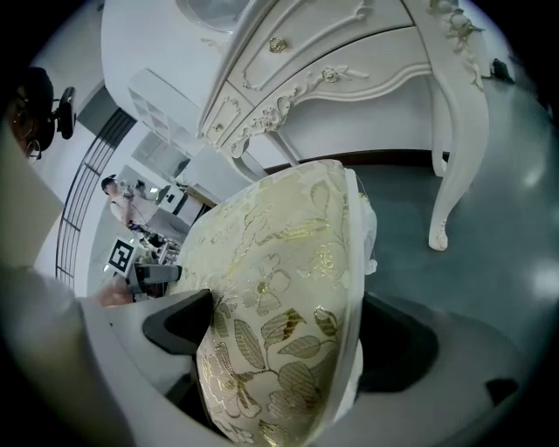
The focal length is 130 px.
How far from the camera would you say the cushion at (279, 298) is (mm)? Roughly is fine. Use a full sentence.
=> The photo places the cushion at (279, 298) at a depth of 82 mm.
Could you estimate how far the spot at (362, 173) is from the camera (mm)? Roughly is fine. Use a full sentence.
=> The spot at (362, 173) lies at roughly 628 mm from the camera.
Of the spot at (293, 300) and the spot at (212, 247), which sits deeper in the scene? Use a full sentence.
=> Comparing the spot at (293, 300) with the spot at (212, 247), the object at greater depth is the spot at (212, 247).
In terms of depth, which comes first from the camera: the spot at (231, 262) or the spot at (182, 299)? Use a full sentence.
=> Checking the spot at (231, 262) against the spot at (182, 299), the one with less depth is the spot at (182, 299).
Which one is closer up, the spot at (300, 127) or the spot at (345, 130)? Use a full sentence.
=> Of the spot at (345, 130) and the spot at (300, 127), the one nearer the lens is the spot at (345, 130).
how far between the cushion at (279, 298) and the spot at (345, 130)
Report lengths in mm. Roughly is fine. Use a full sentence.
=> The cushion at (279, 298) and the spot at (345, 130) are 885 mm apart.
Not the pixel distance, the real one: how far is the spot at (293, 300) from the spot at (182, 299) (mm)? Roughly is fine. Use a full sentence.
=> The straight-line distance between the spot at (293, 300) and the spot at (182, 299) is 78 mm.
